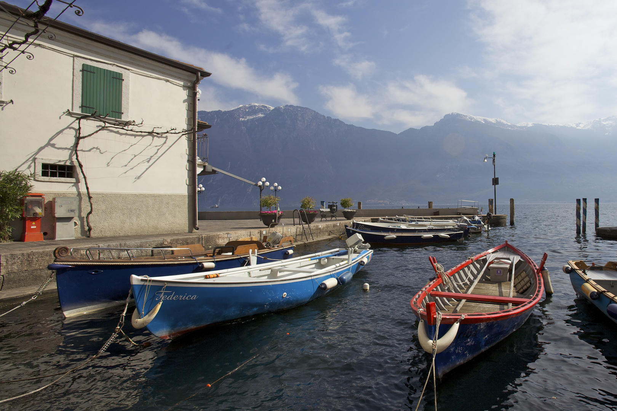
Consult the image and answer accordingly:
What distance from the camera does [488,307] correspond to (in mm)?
6008

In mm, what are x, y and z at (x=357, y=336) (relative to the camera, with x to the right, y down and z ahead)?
(952, 2566, 6402)

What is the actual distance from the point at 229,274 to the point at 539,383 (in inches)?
243

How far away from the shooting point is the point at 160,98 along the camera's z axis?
1359cm

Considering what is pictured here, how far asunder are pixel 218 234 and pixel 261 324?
7.62m

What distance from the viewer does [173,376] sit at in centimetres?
491

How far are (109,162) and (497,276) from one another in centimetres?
1311

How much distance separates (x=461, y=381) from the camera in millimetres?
4625

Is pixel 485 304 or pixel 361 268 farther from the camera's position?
pixel 361 268

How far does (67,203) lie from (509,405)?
12774 millimetres

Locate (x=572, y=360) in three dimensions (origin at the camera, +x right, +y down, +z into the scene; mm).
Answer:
(4400, 2585, 5438)

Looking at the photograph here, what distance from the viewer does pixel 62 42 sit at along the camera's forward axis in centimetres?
1102

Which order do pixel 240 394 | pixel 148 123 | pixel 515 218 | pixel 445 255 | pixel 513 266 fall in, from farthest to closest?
pixel 515 218 → pixel 445 255 → pixel 148 123 → pixel 513 266 → pixel 240 394

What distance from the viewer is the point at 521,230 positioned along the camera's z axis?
97.8 feet

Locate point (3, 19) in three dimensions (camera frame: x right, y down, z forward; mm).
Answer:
(-9264, -5647, 9906)

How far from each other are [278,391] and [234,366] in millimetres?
1019

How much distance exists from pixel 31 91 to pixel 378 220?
2257 centimetres

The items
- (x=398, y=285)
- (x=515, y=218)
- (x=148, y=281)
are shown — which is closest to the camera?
(x=148, y=281)

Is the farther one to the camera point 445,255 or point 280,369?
point 445,255

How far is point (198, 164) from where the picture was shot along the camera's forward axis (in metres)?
17.3

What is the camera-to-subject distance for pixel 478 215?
109ft

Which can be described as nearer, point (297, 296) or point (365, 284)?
point (297, 296)

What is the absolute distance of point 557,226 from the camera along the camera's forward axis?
112 feet
